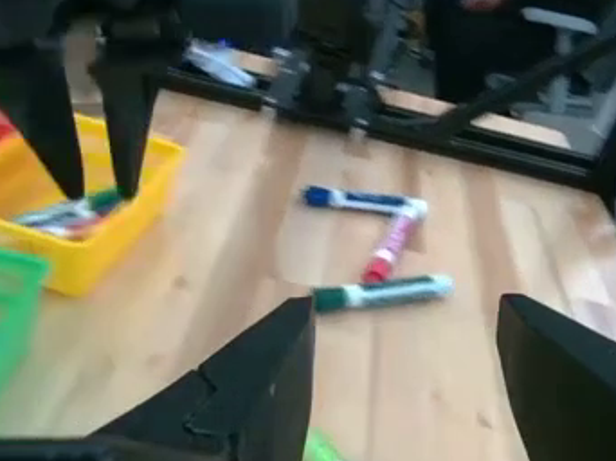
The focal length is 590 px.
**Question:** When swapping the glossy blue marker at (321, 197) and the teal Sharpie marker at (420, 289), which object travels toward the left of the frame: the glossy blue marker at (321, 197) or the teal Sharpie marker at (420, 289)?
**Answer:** the teal Sharpie marker

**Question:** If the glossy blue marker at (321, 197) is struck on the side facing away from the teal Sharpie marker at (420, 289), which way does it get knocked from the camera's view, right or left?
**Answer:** right

